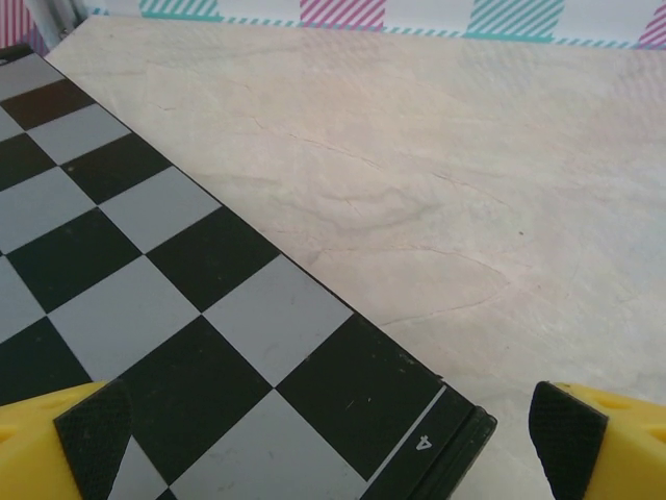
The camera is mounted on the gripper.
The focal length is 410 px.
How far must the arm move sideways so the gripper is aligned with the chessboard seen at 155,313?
Around 0.064 m to the left.
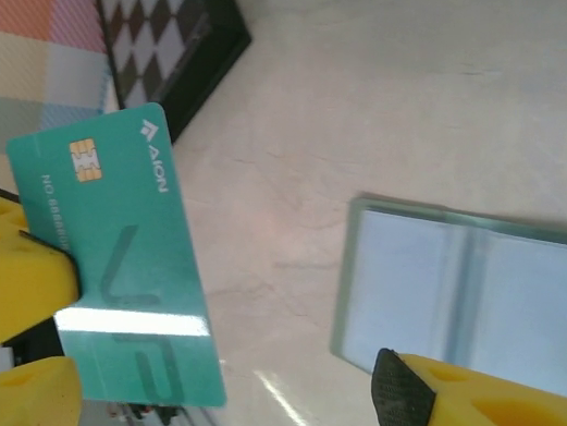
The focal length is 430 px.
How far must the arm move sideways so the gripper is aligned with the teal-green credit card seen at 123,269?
Around 0.029 m to the left.
